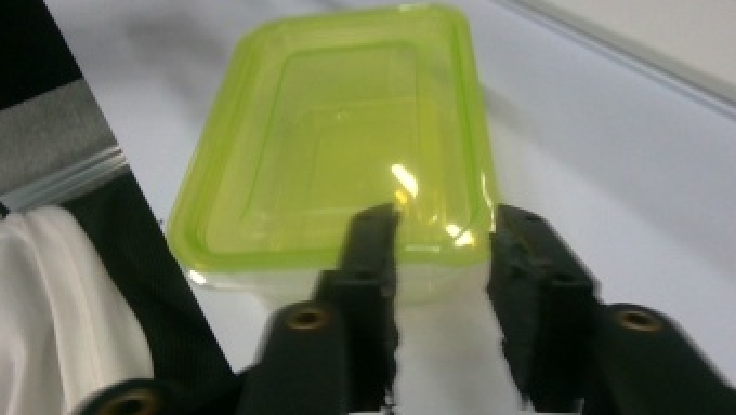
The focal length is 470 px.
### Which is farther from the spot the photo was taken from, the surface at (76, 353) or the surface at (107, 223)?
surface at (107, 223)

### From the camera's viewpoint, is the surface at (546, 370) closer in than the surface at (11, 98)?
Yes.

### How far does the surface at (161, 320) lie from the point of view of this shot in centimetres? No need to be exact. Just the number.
22

